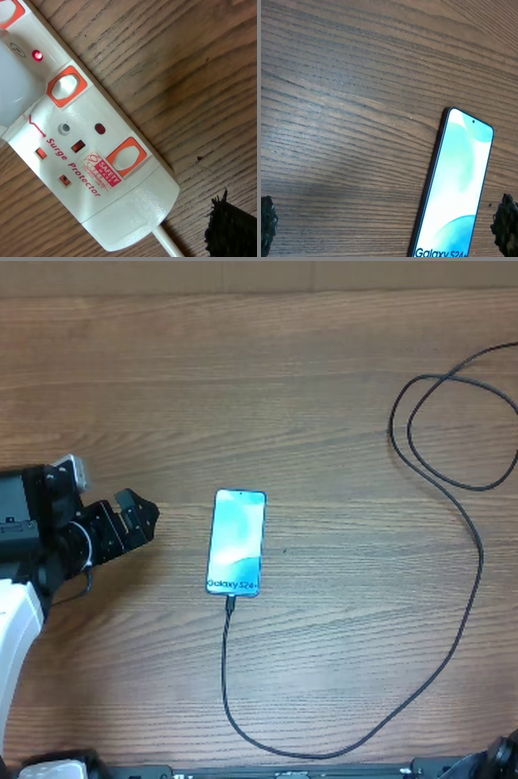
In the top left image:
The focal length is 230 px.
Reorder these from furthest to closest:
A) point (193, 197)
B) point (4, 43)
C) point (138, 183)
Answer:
1. point (193, 197)
2. point (138, 183)
3. point (4, 43)

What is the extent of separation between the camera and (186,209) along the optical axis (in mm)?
172

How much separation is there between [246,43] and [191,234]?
13.4 centimetres

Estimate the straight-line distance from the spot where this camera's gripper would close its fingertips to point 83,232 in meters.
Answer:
0.103

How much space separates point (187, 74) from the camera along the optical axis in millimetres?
149

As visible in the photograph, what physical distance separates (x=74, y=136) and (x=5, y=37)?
6.3cm

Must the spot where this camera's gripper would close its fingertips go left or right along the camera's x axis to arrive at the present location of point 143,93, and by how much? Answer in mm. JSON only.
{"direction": "right", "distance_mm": 21}

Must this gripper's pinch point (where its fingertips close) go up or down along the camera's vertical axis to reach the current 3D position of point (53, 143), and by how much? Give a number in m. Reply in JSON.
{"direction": "up", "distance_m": 0.026}

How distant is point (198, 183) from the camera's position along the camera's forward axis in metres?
0.166

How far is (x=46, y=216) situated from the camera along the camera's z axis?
180 millimetres

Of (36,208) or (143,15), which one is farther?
(36,208)

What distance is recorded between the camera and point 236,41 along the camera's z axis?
143mm

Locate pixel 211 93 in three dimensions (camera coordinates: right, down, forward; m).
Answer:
(0.051, -0.022, 0.151)

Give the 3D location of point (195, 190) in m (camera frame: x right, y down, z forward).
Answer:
(0.046, 0.043, 0.167)

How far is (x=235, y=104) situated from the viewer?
15.2 centimetres

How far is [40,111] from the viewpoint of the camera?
0.132 metres

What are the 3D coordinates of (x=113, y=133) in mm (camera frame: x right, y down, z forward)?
(-9, 3, 137)

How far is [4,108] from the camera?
100mm

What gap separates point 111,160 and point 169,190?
0.039 m

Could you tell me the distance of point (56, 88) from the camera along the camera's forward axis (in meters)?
0.129

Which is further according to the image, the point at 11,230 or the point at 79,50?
the point at 11,230

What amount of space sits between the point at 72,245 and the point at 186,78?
0.155 meters

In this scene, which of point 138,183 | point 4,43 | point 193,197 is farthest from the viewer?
point 193,197

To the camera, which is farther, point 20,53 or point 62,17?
point 62,17

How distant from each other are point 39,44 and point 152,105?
0.260 ft

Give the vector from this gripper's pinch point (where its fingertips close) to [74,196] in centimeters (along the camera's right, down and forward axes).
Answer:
(-2.3, 0.8, 5.0)

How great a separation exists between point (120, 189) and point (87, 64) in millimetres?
82
